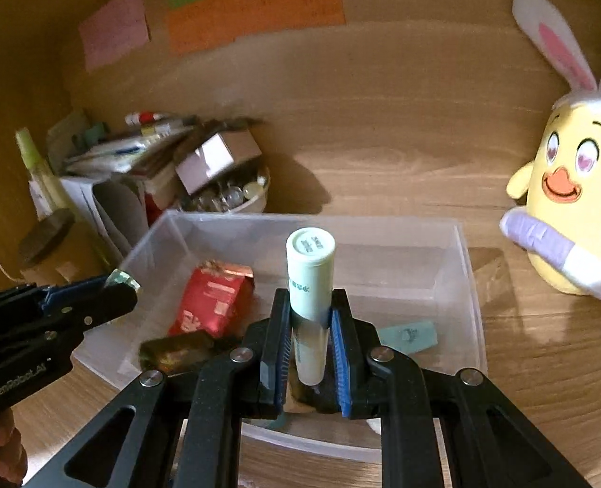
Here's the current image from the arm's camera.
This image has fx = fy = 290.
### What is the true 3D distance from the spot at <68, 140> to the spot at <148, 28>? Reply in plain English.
Straight-line distance, the spot at <68, 140> to the spot at <148, 28>: 20.9 centimeters.

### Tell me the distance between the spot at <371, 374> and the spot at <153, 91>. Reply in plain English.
The spot at <371, 374> and the spot at <153, 91> sit about 40.3 centimeters from each other.

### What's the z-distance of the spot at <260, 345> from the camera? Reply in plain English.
From the viewpoint of this photo, the spot at <260, 345> is 8.9 centimeters away.

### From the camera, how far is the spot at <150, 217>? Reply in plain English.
The spot at <150, 217> lies at roughly 30.9 centimeters from the camera.

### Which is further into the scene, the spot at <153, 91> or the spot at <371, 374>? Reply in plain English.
Comparing how far the spot at <153, 91> and the spot at <371, 374> are from the camera, the farther is the spot at <153, 91>.

